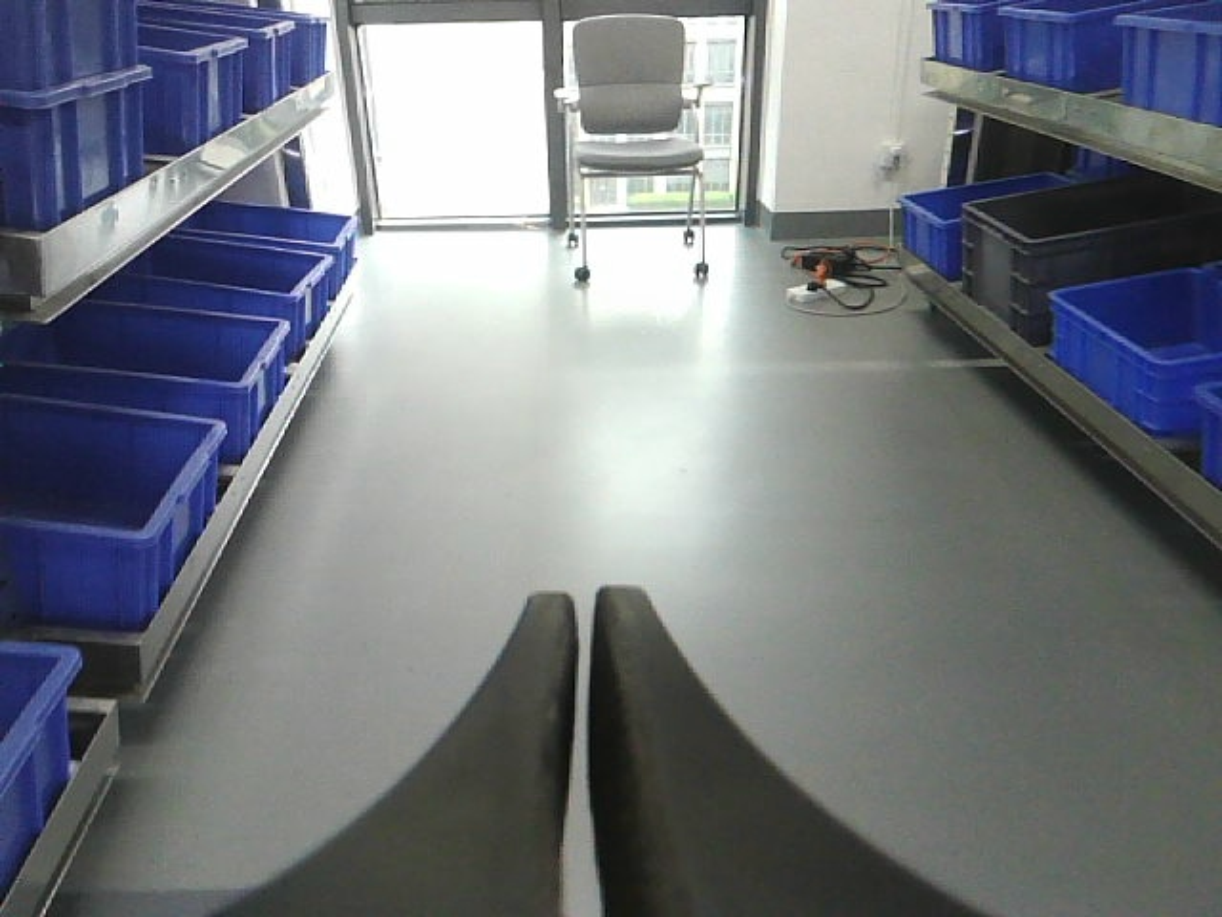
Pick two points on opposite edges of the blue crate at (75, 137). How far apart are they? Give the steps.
Actual span ~ 15.2 cm
Endpoints: (75, 83), (75, 213)
Span in pixels = 213 - 83 = 130 px
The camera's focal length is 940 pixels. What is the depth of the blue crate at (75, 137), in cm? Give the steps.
Distance from the camera = focal length * actual span / span in pixels = 940 * 15.2 / 130 = 109.9 cm
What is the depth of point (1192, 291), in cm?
200.8
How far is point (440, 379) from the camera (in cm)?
267.6
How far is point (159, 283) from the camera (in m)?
2.100
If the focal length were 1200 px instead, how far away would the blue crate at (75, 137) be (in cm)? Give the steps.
Distance from the camera = focal length * actual span / span in pixels = 1200 * 15.2 / 130 = 140.3 cm
